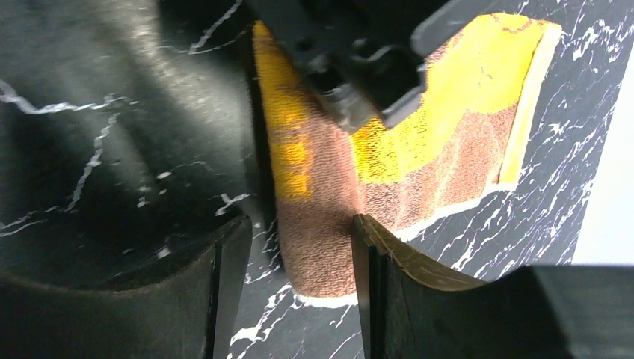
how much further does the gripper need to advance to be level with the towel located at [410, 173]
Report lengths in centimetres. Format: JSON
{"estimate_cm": 4.2}

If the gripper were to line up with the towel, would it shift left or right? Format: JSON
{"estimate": "right"}

